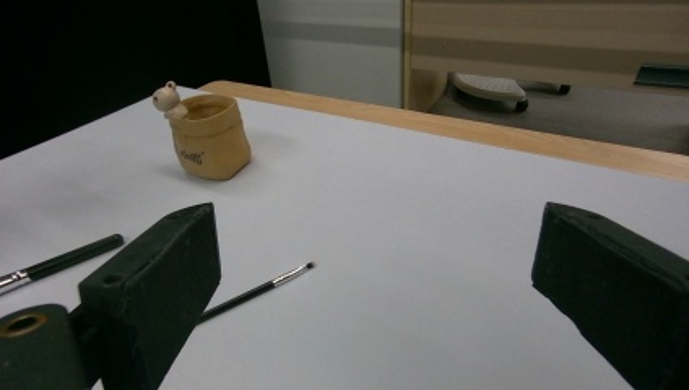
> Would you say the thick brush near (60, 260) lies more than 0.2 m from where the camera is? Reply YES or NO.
YES
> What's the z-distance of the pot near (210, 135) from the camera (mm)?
368 mm
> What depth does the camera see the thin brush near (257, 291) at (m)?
0.270 m
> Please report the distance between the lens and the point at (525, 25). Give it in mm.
1223 mm
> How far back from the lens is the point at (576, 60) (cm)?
120.3 cm
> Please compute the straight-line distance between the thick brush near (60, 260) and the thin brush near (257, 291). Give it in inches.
7.3 in
